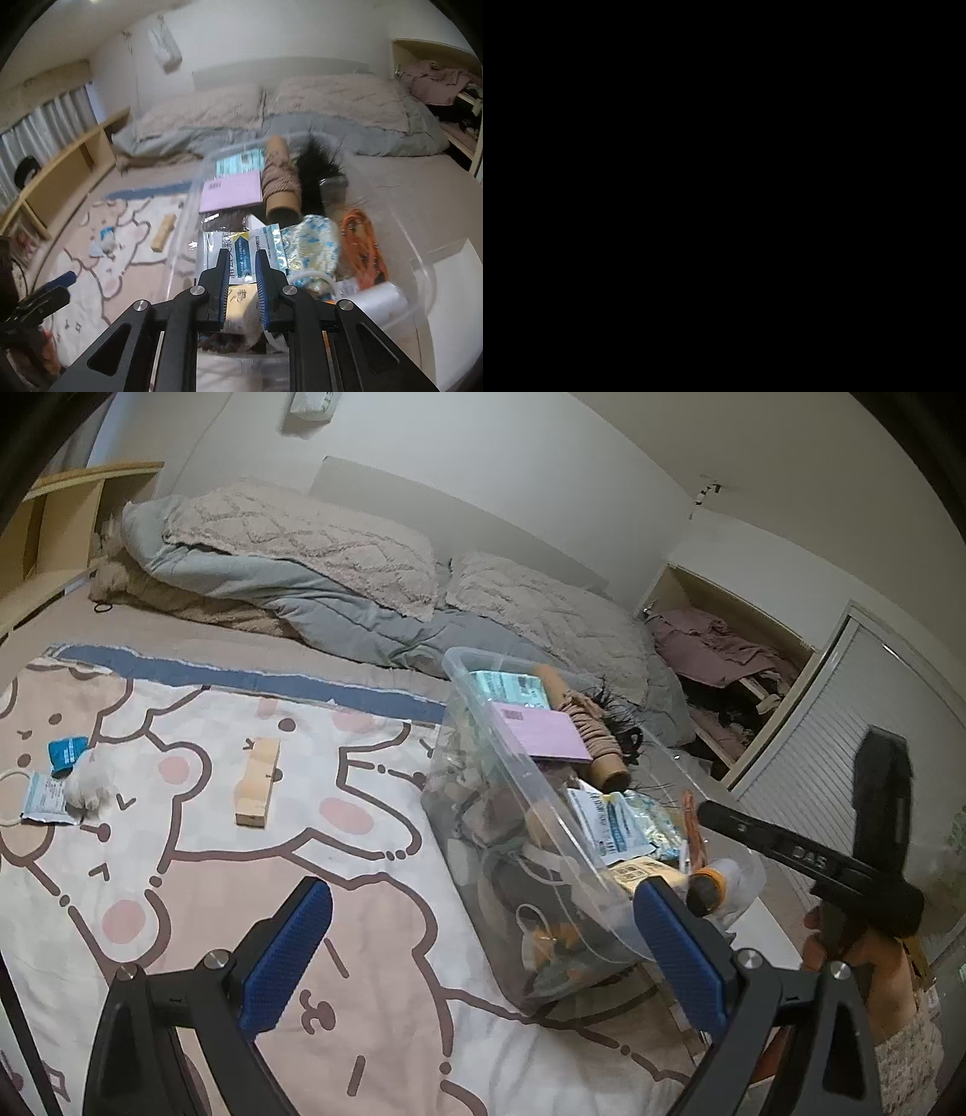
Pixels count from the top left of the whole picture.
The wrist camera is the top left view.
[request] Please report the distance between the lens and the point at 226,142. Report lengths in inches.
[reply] Close to 29.3 inches.
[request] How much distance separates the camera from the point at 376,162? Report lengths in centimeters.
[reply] I'd estimate 56.7 centimeters.
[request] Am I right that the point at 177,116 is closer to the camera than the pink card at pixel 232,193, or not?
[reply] no
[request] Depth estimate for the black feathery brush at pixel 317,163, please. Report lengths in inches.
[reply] That's 10.7 inches.
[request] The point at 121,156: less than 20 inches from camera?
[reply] no
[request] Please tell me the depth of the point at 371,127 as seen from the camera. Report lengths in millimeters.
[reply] About 613 millimeters from the camera.
